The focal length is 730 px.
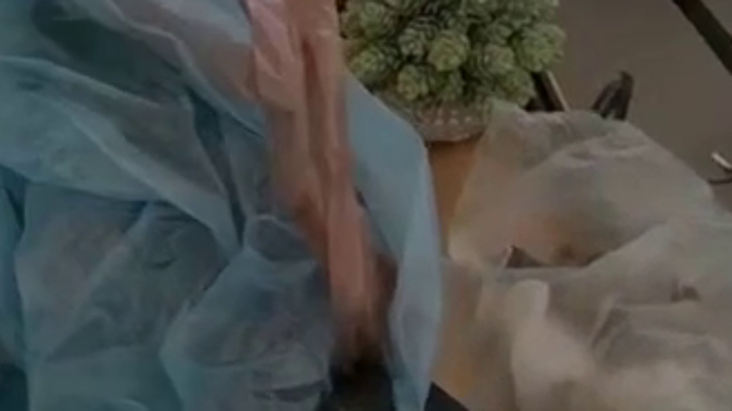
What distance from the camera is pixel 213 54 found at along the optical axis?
11.2 centimetres

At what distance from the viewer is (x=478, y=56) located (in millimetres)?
445

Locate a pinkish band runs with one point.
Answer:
(338, 298)

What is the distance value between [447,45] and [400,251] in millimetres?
343

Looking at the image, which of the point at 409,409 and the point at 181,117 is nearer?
the point at 409,409

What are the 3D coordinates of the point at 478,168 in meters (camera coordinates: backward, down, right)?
(-0.460, -0.022, 0.069)

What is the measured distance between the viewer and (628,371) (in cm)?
31.7

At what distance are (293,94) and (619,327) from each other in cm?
26.5

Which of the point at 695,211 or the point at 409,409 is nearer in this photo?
the point at 409,409

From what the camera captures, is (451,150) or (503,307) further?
(451,150)

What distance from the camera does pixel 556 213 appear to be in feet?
1.342

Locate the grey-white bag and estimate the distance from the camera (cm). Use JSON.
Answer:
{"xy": [706, 376], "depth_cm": 31.2}

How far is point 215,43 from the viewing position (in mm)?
111

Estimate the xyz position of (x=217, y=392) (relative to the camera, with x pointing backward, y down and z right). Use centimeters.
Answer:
(-10.3, 2.8, -2.2)

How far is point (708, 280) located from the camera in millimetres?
346

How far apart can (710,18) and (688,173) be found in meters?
1.986

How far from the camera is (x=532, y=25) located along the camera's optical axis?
1.527 ft

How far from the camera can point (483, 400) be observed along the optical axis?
0.362 m
